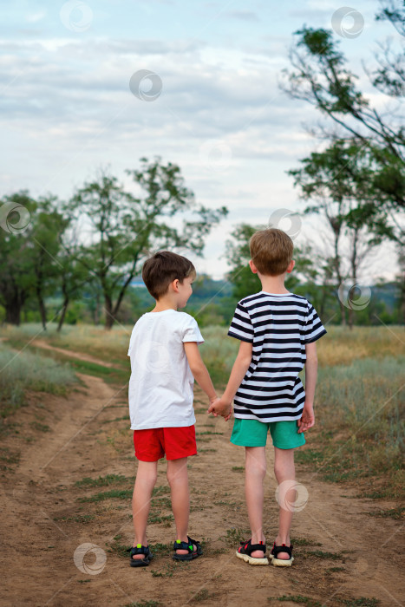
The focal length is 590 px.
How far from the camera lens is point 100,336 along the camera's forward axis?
3120cm

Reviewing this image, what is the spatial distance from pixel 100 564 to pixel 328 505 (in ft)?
7.28

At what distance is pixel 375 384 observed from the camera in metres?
9.86

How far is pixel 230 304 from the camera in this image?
44.3m

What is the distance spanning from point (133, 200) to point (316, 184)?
917 inches

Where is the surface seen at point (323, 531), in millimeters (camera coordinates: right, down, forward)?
(865, 1634, 4223)

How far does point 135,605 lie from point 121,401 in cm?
915

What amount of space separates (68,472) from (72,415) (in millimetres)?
3663

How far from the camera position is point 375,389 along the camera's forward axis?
29.9ft

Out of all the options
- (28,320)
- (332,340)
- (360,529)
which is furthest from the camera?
(28,320)

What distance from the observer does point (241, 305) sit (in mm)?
3490

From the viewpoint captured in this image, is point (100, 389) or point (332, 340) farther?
point (332, 340)

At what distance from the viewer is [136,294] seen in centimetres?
5612

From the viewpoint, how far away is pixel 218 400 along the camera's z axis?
11.3ft

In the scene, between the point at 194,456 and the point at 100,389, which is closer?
the point at 194,456

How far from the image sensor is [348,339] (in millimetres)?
22969

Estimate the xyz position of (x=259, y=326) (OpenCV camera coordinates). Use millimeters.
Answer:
(336, 135, 3451)

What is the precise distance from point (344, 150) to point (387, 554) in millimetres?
9498

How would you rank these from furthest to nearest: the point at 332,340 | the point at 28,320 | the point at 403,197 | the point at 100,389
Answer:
the point at 28,320
the point at 332,340
the point at 100,389
the point at 403,197

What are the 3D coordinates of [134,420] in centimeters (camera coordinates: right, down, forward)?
(-41, 70, 353)

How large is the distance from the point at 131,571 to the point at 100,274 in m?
32.8

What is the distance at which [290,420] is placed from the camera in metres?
3.48

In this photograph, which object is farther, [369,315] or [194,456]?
[369,315]
